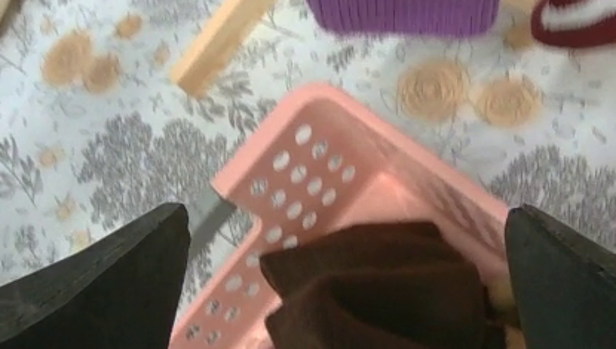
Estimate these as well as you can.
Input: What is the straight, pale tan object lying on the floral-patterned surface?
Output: It appears to be a narrow piece of wood.
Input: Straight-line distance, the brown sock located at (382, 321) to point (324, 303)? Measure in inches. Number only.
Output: 0.8
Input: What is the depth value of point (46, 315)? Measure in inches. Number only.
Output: 3.4
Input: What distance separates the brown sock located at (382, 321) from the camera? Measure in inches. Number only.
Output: 8.3
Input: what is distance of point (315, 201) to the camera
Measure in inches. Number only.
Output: 12.1
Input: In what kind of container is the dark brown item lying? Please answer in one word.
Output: Basket
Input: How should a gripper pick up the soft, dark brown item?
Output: It should pinch a raised fold of the material and lift it gently.
